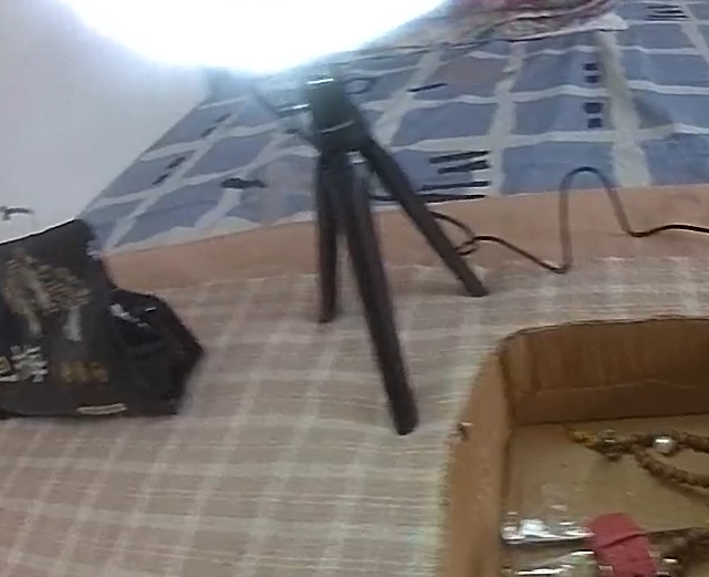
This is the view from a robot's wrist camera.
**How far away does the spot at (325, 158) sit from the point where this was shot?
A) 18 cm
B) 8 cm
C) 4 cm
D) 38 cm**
D) 38 cm

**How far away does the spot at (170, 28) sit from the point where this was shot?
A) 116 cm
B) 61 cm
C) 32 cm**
C) 32 cm

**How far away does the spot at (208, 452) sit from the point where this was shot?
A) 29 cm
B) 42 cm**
B) 42 cm

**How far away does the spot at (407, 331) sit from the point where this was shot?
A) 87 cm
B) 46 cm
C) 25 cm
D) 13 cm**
B) 46 cm

